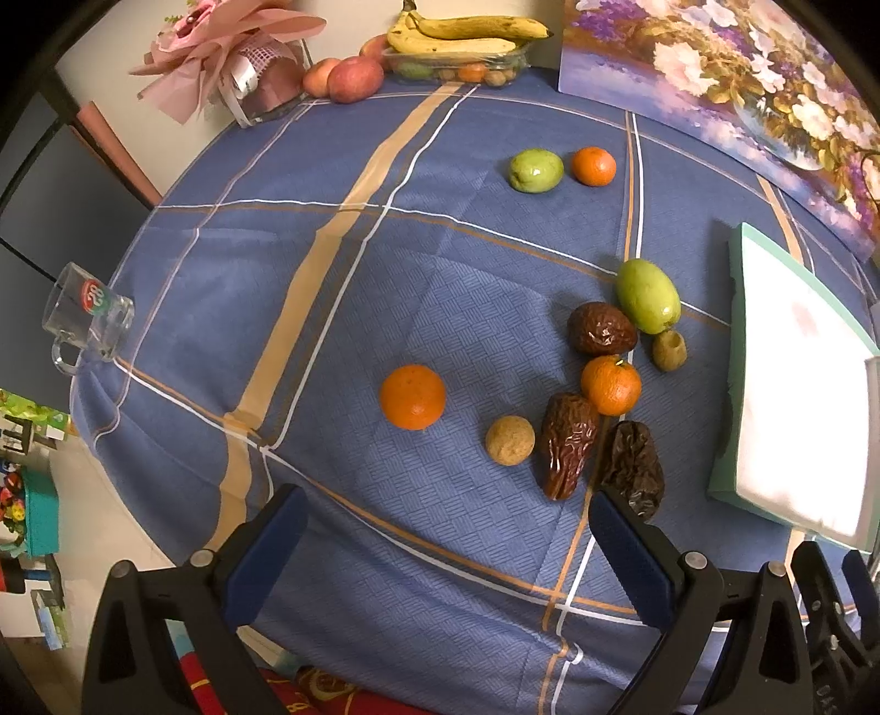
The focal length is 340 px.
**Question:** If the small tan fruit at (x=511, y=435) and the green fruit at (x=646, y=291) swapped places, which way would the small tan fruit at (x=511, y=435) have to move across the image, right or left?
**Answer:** right

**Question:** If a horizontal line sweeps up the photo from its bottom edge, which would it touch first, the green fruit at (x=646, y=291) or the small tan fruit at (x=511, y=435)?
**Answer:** the small tan fruit

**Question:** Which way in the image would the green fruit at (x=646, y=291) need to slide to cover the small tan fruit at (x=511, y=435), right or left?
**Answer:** left

